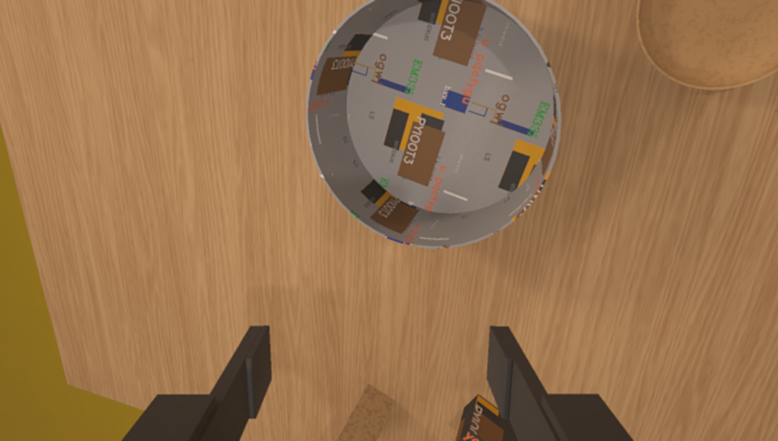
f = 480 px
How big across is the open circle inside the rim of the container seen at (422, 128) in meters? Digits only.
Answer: 0.123
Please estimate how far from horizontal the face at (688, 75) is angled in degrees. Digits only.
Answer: 49
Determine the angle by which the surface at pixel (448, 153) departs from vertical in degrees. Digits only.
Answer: 90
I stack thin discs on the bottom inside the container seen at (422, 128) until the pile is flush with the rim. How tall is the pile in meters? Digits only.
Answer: 0.045
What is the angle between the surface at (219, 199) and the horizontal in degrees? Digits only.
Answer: 0
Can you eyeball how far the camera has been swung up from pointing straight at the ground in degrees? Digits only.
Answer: 28
